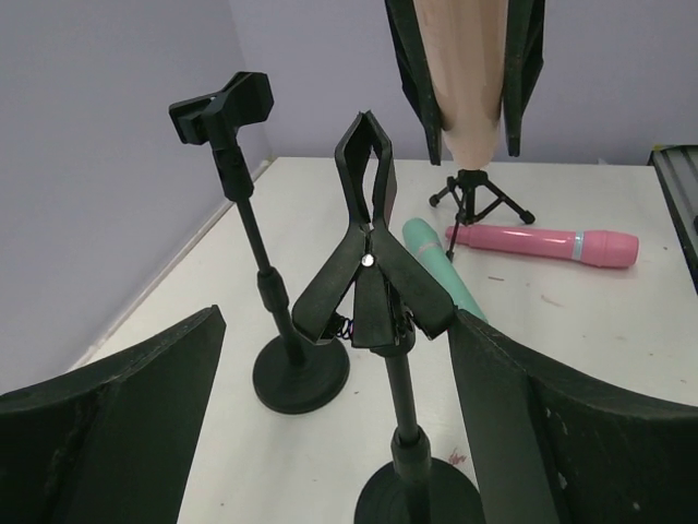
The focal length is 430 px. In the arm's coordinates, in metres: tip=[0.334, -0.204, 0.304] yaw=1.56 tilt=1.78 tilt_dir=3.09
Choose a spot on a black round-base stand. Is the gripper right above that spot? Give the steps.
Black round-base stand: at (289, 388)
Going straight down, the gripper lands at: (333, 321)
Offset right in the picture ~ -0.109 m
Offset up in the picture ~ 0.174 m, ignoring height (the point only appears below the landing spot because of the viewpoint)
Picture right, in the arm's axes = (cos(yaw), sin(yaw)) = (cos(1.56), sin(1.56)) = (0.011, 1.000)
Picture up, in the arm's axes = (-sin(yaw), cos(yaw)) = (-1.000, 0.011)
Move = offset right * picture right + offset up * picture up = -0.109 * (0.011, 1.000) + 0.174 * (-1.000, 0.011) = (-0.175, -0.107) m
New position = tip + move = (0.334, -0.204) + (-0.175, -0.107) = (0.159, -0.311) m
Distance to move = sqrt((-0.175)**2 + (-0.107)**2) = 0.205 m
Lined up (within 0.02 m)? 0.205 >= 0.02, so no
